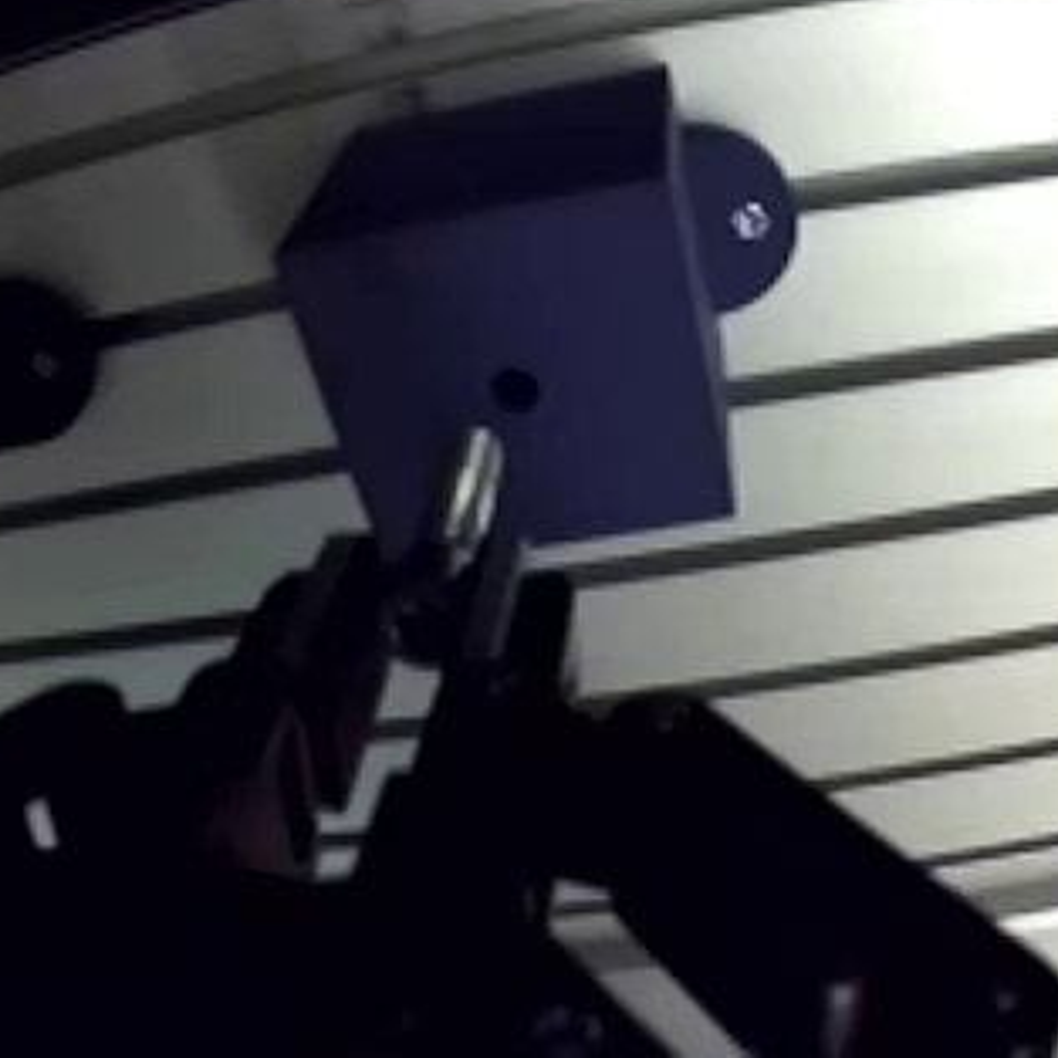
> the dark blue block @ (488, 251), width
The real width of the dark blue block @ (488, 251) is roughly 7.6 centimeters.
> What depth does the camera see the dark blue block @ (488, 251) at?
The scene depth at the dark blue block @ (488, 251) is 23.0 centimeters.
